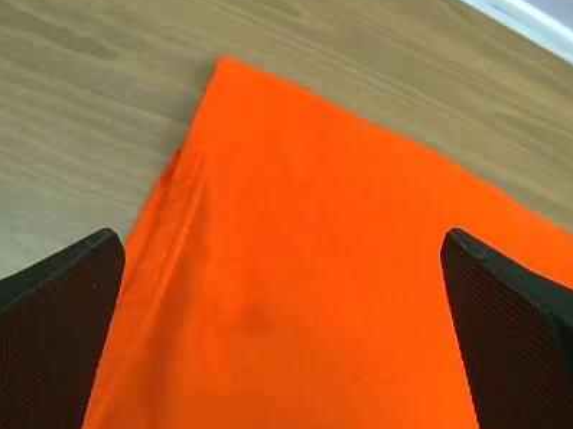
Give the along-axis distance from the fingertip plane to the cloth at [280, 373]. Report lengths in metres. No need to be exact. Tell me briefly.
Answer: Looking down the gripper's axis, the fingertips are behind the cloth at [280, 373] by 0.03 m.
